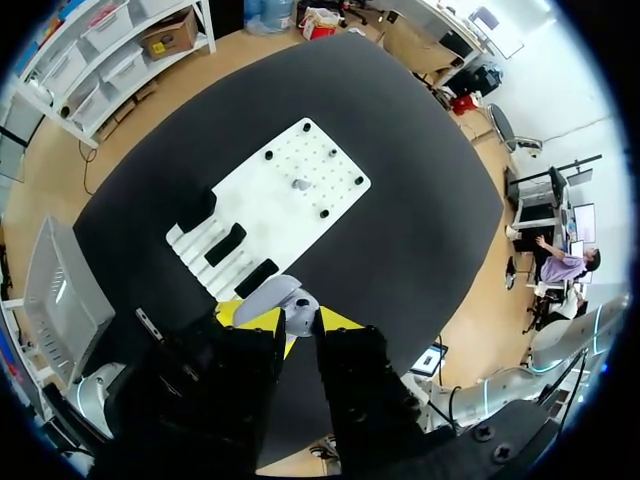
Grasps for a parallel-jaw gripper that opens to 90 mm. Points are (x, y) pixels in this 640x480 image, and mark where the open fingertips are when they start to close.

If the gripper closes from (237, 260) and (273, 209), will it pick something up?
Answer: No

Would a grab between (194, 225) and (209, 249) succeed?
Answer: No

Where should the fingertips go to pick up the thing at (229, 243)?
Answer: [[217, 234], [238, 257]]

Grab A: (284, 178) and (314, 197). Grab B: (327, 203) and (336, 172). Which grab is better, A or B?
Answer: A

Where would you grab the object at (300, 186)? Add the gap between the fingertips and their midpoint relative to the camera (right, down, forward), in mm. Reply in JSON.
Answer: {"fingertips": [[282, 191], [319, 184]], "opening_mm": 56, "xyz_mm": [-9, -65, 299]}

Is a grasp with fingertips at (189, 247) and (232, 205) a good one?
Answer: No

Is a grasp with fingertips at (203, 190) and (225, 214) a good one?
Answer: Yes

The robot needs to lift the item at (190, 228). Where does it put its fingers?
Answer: [[192, 203], [210, 227]]

